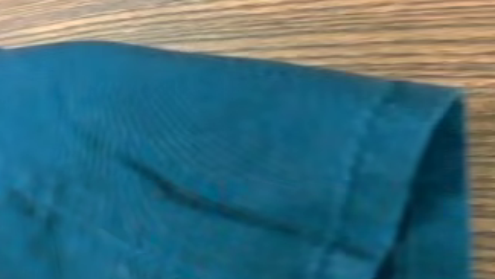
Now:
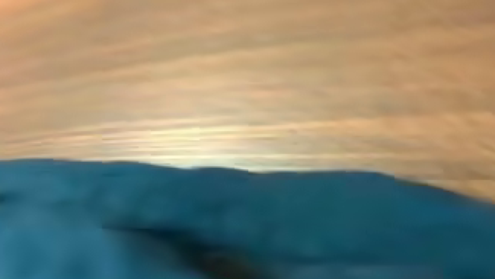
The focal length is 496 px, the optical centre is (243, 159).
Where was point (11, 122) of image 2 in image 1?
out of view
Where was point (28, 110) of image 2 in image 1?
out of view
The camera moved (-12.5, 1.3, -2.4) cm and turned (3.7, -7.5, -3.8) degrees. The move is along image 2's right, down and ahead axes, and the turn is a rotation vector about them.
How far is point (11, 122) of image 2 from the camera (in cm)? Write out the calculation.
In image 1: out of view, so can't triangulate
Estimated depth ≈ 37.1 cm
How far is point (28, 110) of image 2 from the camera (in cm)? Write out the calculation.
In image 1: out of view, so can't triangulate
Estimated depth ≈ 36.4 cm
